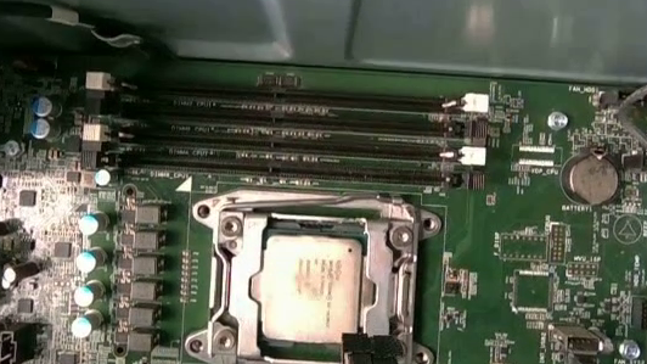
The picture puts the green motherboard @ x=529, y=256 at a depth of 20.2 cm.
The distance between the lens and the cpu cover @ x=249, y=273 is 19.4 cm.
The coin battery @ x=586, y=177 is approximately 2.2 cm in width.
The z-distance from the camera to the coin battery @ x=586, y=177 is 19.7 cm.
